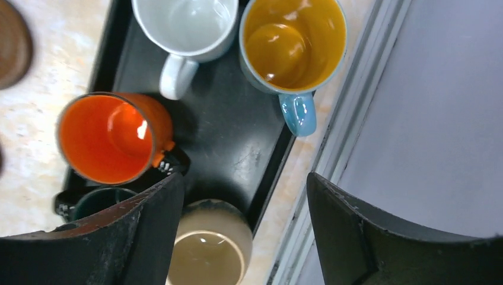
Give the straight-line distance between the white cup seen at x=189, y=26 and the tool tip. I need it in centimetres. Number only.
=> 22.1
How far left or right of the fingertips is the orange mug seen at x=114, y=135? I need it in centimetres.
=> left 16.4
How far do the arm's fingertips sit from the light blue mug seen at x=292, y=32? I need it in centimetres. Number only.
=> 22.0
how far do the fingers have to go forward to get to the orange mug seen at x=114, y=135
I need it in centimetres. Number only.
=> 13.0
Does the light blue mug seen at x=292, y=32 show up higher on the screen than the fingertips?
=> yes
